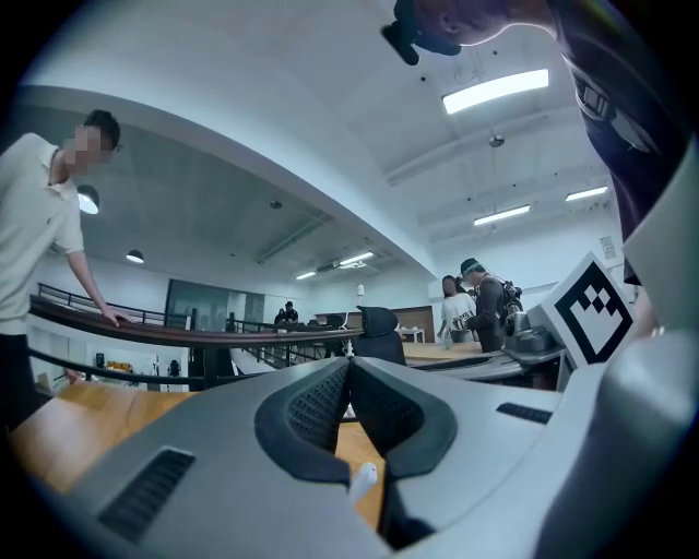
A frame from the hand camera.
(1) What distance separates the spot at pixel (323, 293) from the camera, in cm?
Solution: Somewhere near 780.5 centimetres.
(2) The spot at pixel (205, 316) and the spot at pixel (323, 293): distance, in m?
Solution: I get 5.215 metres.
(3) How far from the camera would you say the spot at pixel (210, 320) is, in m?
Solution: Maybe 5.396 metres.
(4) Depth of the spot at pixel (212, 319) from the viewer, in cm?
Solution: Maybe 545.4 centimetres.
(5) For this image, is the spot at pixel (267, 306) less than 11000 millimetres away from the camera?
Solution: yes
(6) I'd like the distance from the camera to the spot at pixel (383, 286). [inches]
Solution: Approximately 248.5 inches.
